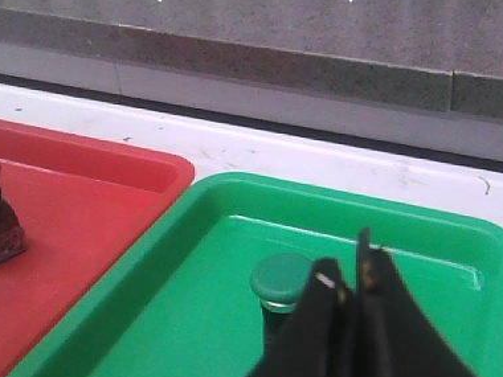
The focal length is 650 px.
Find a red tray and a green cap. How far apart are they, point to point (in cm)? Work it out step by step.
Red tray: at (85, 195), depth ~ 56.0 cm
Green cap: at (279, 275), depth ~ 36.5 cm
Offset across the image ~ 18.6 cm
Depth offset = 56.0 - 36.5 = 19.5 cm
Straight-line distance = sqrt(offset across the image**2 + depth offset**2) = sqrt(18.6**2 + 19.5**2) = 26.9 cm
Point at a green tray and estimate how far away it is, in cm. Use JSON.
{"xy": [147, 355], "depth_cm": 40.6}
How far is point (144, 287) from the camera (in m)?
0.441
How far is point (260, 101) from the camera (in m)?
0.660
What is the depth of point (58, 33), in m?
0.691
